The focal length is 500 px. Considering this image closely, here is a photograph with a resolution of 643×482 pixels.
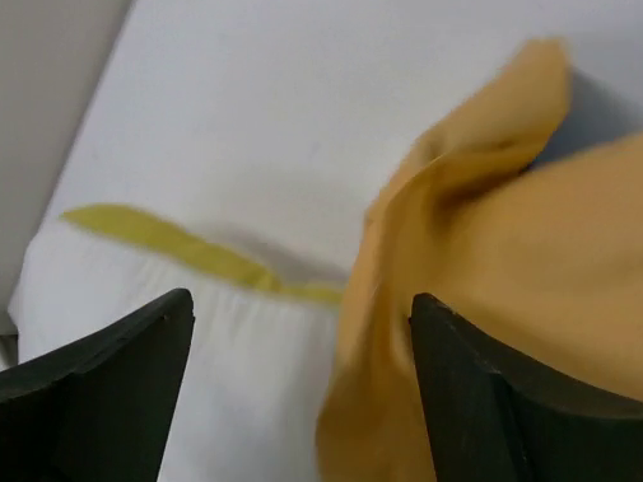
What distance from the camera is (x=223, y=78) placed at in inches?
16.93

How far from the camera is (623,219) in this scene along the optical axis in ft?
0.667

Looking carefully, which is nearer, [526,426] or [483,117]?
[526,426]

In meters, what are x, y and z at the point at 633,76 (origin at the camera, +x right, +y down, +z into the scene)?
(0.165, -0.087, 0.262)

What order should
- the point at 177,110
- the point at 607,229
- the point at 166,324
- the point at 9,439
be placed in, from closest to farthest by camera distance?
the point at 9,439 < the point at 166,324 < the point at 607,229 < the point at 177,110

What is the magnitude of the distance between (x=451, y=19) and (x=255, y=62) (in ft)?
0.547

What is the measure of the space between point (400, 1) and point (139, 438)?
0.321m

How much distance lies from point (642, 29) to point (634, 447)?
28.8cm

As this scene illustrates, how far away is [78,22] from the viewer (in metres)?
0.507

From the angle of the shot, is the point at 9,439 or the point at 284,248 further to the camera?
the point at 284,248

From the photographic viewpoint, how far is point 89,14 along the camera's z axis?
1.674 feet

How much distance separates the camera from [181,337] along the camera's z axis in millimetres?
138

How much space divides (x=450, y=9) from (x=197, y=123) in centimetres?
23.5

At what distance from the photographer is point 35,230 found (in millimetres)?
596

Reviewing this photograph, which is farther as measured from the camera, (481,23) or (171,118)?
(171,118)

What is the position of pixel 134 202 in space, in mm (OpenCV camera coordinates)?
(-184, -38, 490)

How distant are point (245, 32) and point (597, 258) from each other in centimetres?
33.5

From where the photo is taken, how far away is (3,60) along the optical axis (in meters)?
0.481

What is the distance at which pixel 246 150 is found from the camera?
0.408 meters

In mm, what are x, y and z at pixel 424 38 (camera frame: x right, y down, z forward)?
(67, -132, 325)

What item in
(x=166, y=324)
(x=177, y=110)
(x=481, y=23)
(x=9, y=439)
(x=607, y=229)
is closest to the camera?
(x=9, y=439)

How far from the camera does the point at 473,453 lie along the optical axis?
91 millimetres

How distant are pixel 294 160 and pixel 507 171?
0.174m
